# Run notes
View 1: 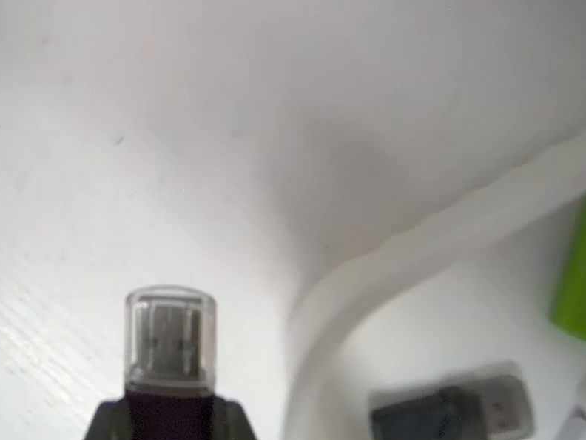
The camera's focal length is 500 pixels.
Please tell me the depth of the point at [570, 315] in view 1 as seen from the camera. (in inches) 8.3 inches
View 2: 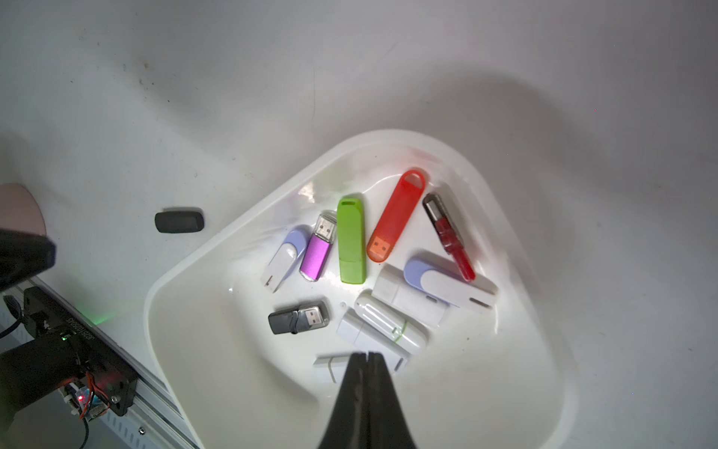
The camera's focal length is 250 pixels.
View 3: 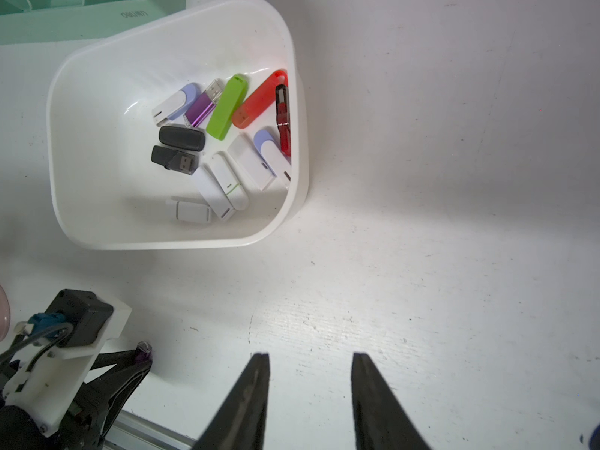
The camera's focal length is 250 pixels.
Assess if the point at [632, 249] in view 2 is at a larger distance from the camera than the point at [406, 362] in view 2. no
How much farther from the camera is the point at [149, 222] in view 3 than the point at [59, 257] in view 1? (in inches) 4.3 inches
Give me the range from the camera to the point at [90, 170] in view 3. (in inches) 10.7 inches
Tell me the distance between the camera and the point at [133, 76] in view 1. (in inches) 6.8 inches
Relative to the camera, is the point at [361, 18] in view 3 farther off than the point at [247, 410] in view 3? yes
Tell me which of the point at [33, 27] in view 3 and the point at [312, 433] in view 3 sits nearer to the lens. the point at [312, 433] in view 3
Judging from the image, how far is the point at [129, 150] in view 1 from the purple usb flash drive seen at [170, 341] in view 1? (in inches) 4.2 inches
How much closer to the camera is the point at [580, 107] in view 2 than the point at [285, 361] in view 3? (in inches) 4.2 inches
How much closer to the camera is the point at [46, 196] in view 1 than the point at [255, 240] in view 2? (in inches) 1.7 inches
